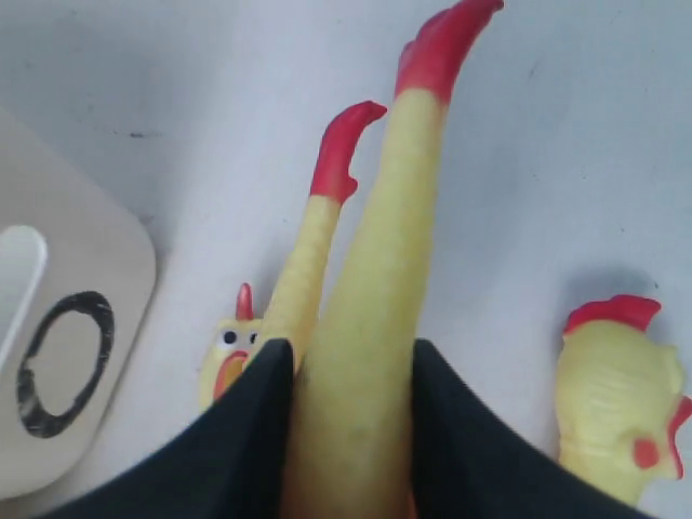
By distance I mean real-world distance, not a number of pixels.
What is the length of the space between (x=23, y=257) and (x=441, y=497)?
0.613ft

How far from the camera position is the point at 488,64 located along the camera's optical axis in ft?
1.018

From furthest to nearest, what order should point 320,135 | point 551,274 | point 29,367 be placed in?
point 320,135
point 551,274
point 29,367

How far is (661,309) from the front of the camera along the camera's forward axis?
249 mm

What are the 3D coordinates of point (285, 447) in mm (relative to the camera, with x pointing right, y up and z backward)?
(-11, -41, -103)

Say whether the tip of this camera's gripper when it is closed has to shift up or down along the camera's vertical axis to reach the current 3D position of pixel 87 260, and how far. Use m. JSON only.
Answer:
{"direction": "up", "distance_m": 0.021}

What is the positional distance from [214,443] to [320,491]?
0.020m

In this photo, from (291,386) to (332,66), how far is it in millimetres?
261

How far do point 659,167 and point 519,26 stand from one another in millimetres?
113

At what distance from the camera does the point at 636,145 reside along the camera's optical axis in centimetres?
27.8

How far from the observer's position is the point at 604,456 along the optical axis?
0.665ft

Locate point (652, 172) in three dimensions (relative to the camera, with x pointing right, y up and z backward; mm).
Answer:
(156, 32, -272)

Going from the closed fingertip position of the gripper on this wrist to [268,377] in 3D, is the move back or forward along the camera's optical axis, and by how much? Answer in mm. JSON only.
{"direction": "back", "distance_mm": 24}

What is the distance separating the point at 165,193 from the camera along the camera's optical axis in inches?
12.47

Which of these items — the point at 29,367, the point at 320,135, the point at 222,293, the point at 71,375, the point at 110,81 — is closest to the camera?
the point at 29,367

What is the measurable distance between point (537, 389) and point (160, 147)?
0.825 feet

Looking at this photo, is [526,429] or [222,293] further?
[222,293]

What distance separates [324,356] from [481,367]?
17.6 centimetres

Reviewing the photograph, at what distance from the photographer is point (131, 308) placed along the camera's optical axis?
0.906ft

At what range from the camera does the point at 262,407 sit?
3.38 inches

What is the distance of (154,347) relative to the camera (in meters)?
0.286

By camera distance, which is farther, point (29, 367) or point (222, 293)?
point (222, 293)

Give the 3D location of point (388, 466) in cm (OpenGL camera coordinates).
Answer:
(0.7, -3.8, -8.7)

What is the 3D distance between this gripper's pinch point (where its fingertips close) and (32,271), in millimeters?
149

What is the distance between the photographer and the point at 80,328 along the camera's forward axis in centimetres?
23.7

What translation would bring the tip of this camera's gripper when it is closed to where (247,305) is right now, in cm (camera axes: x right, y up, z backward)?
(-4.7, -0.1, -12.6)

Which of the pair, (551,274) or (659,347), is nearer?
(659,347)
